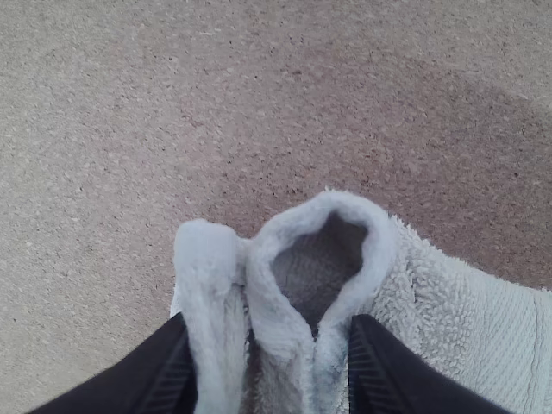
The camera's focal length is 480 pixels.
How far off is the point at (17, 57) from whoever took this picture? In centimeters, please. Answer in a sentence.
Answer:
The camera sees the point at (17, 57) at a depth of 14.1 cm.
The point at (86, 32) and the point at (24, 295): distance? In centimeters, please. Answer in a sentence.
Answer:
A straight line from the point at (86, 32) to the point at (24, 295) would be 10.0 cm long.
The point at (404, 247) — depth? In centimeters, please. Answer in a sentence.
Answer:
The camera sees the point at (404, 247) at a depth of 13.2 cm.
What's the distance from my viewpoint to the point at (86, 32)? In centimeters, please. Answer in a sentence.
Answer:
The distance from the camera to the point at (86, 32) is 14.0 cm.
